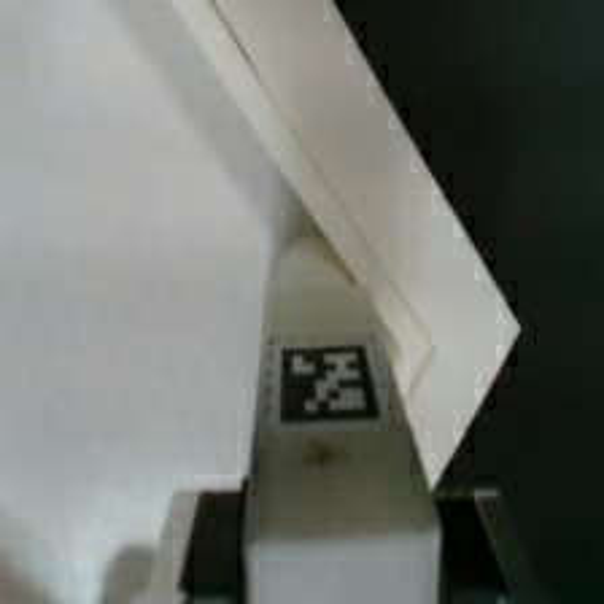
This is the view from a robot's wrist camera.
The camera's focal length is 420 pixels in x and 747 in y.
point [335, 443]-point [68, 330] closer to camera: Point [335, 443].
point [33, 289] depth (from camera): 14.4 centimeters.
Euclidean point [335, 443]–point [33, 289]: 12.0 centimeters.
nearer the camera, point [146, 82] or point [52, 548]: Point [146, 82].
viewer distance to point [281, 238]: 14.9 centimeters.
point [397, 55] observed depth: 14.3 centimeters.
